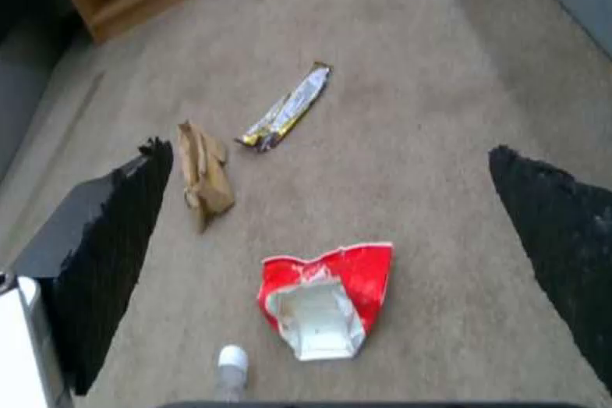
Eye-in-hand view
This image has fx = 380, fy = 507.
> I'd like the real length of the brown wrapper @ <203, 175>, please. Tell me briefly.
About 0.153 metres.
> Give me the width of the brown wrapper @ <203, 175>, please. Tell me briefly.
0.070 metres or so.
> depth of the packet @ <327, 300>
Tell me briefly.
It's roughly 0.388 metres from the lens.
